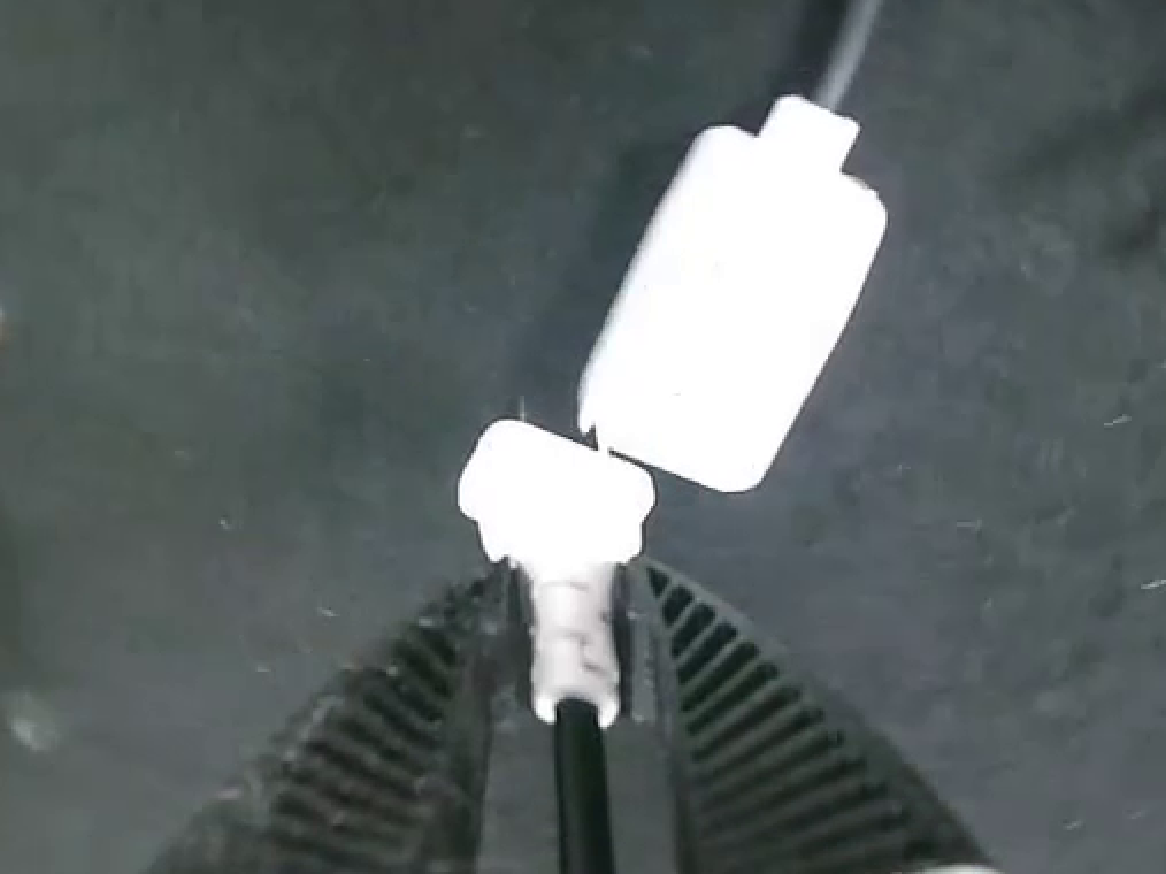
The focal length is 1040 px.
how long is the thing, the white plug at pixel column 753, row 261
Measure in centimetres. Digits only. 5.7
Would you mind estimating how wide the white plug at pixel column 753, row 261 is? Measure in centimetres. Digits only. 3.2
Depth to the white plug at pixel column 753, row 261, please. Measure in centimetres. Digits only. 15.0
